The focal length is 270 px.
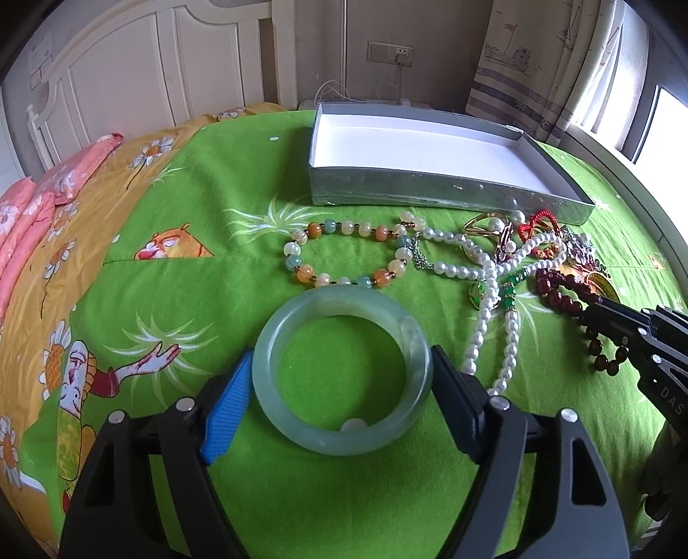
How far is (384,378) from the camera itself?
4.70 inches

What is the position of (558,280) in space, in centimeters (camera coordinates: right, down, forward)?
(15.6, -0.2, 14.5)

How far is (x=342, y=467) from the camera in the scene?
94 mm

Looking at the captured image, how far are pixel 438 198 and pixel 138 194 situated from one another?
0.712m

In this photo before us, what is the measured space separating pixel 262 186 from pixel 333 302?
13.6 centimetres

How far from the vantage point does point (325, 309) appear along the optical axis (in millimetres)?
128

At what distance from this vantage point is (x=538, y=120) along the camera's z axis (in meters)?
0.514

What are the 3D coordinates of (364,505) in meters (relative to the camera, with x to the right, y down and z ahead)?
(0.009, 0.095, 0.084)

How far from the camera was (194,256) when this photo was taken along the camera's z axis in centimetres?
16.0

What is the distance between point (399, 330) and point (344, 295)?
31mm

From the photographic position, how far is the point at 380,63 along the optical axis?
2.426 ft

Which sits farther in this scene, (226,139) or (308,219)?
(226,139)

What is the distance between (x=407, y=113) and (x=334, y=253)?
24.0cm

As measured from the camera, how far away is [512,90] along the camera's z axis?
52.3cm

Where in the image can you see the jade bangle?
[342,372]

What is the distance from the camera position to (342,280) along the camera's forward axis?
0.476 feet

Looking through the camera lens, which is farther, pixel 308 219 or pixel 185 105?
pixel 185 105

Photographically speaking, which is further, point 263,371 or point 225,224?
point 225,224
